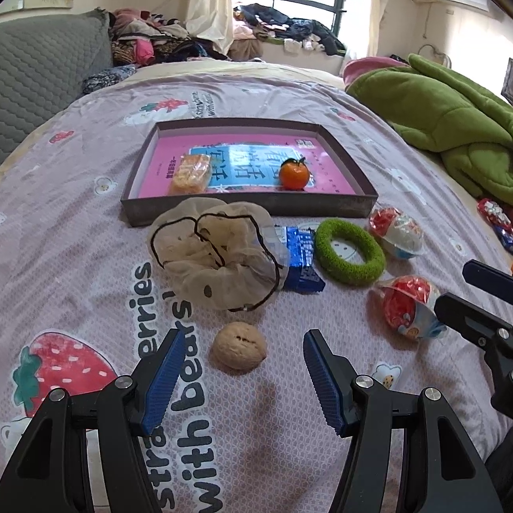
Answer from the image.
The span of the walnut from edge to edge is 0.035 metres.
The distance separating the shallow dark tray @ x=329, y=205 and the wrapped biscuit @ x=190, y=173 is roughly 0.163 metres.
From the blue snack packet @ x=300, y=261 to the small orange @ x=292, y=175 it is 0.142 metres.
